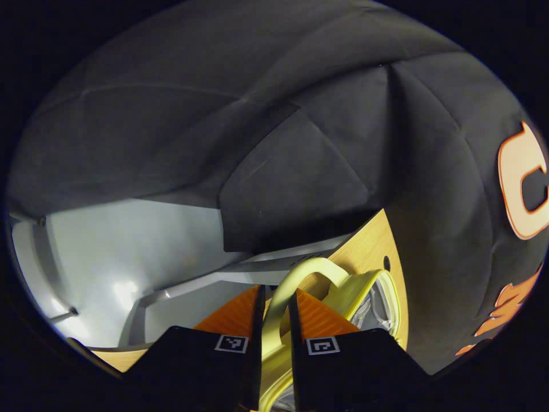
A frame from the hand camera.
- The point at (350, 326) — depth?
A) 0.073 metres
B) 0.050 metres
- A) 0.073 metres
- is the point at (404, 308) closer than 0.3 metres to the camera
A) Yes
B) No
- B) No
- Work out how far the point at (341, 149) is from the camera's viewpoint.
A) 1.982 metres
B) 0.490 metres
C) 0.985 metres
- B) 0.490 metres
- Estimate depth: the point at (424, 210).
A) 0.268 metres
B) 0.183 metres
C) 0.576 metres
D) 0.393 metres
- D) 0.393 metres
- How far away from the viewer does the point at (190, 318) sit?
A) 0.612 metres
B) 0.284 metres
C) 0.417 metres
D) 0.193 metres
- A) 0.612 metres
